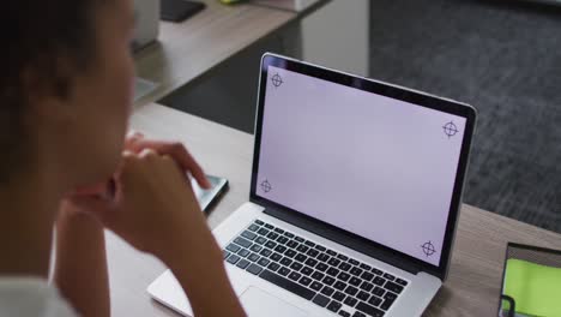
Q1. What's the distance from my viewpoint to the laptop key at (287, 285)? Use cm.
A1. 147.3 centimetres

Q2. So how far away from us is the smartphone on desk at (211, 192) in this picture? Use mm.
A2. 1688 millimetres

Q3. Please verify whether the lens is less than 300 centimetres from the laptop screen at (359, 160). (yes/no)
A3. yes

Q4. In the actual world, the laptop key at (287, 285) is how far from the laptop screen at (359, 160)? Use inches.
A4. 8.7 inches

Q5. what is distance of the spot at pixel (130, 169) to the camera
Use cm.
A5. 131.4 centimetres

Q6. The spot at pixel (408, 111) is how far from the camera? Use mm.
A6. 1447 millimetres

